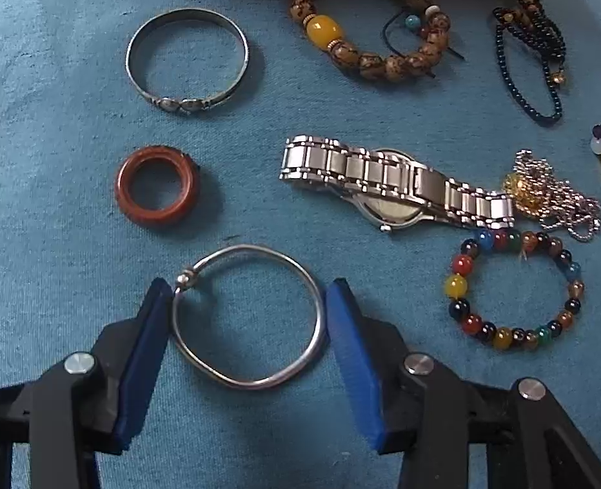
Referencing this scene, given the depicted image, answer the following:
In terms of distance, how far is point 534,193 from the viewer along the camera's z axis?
14.7cm

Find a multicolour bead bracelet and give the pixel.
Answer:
(474, 326)

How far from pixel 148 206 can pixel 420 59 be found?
0.403 ft

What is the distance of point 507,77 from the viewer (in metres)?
0.166

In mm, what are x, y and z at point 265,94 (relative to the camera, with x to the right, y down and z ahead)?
(-13, -57, 143)

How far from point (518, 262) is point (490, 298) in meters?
0.021

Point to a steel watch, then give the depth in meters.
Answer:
(384, 177), 0.136 meters

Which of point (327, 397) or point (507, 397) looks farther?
point (327, 397)

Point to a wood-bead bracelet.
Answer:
(352,55)

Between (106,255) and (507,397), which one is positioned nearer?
(507,397)

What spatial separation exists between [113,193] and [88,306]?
4.0 cm

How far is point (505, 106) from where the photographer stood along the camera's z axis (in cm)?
16.4

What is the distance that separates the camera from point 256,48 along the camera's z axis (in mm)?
147

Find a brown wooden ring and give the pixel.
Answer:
(128, 204)

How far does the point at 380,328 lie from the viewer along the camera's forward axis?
9.8 centimetres

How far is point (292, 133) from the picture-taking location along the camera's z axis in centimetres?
14.1

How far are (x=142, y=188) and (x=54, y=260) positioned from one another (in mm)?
40

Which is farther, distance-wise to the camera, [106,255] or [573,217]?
[573,217]

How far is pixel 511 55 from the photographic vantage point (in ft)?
0.573

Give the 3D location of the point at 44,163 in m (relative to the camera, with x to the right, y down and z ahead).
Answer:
(-0.093, -0.028, 0.121)

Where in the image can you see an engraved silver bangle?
[136, 80]

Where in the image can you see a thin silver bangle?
[316,319]

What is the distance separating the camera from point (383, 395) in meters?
0.076
